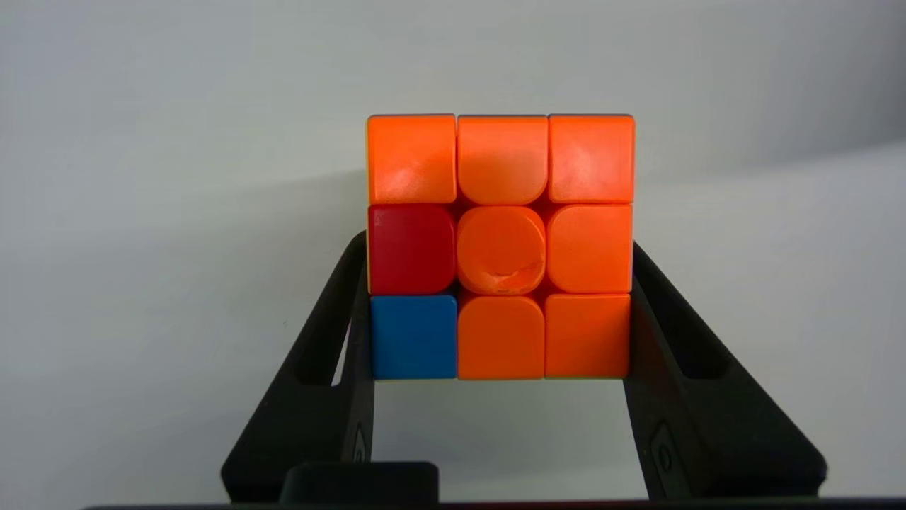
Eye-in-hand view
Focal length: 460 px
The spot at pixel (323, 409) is 9.3 cm above the table.
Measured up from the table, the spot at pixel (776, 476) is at 10.6 cm.
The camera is 17.1 cm above the table.
